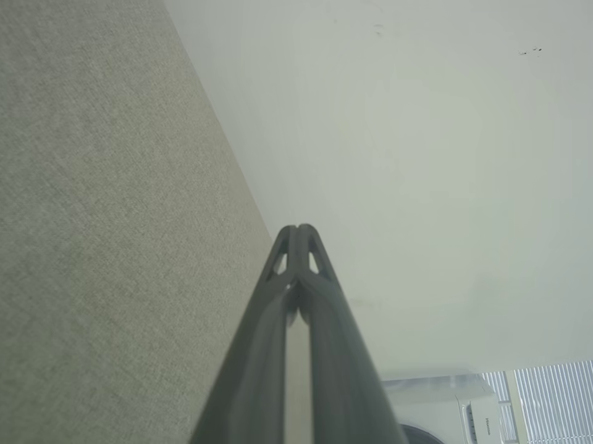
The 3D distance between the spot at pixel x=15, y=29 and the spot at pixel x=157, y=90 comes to 11 centimeters.
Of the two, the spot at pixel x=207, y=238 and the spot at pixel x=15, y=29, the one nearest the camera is the spot at pixel x=15, y=29.
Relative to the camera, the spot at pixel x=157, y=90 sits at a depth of 24 centimeters.
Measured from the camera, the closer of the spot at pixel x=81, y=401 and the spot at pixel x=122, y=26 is the spot at pixel x=81, y=401.
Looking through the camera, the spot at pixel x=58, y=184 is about 15 centimeters away.
